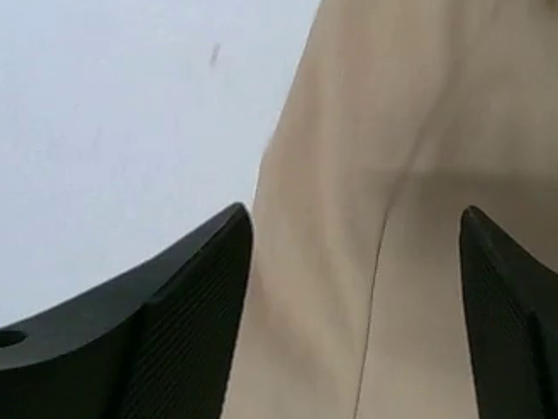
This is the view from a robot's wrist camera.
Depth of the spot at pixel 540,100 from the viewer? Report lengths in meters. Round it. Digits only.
0.18
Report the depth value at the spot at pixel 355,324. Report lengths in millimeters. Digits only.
252
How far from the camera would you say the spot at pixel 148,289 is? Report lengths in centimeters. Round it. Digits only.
10
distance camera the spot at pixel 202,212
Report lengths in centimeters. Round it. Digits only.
29
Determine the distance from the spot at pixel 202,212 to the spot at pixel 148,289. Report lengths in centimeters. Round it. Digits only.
19
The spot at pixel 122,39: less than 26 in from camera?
yep
